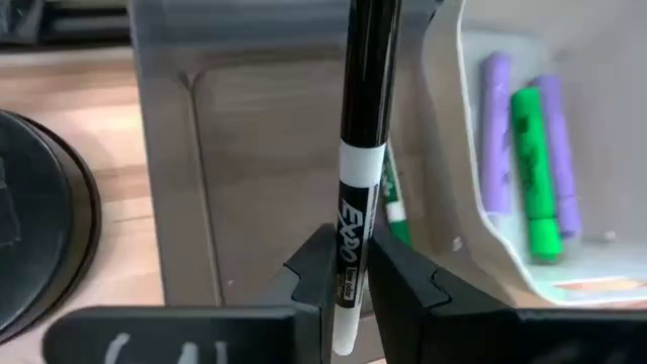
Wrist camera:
depth to the spot at 261,173 - 20 cm
the spot at 579,36 depth value - 24 cm
the spot at 135,189–the spot at 261,173 distance - 7 cm
depth to the spot at 315,146 - 21 cm
distance from the spot at 71,307 to the spot at 315,146 - 16 cm
